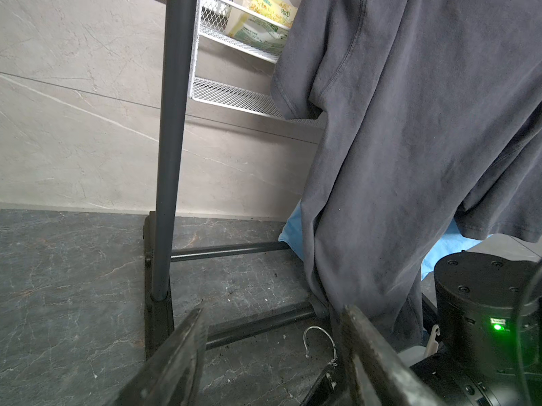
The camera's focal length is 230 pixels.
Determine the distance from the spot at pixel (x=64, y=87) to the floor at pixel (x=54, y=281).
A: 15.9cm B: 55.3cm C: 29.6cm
C
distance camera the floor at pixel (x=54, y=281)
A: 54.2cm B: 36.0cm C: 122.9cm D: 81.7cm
B
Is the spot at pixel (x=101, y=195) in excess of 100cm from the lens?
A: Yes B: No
B
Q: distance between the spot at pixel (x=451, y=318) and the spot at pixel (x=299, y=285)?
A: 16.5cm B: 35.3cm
B
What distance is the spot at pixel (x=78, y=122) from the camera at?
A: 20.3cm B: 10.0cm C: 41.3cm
C
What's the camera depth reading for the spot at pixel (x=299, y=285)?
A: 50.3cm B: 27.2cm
A
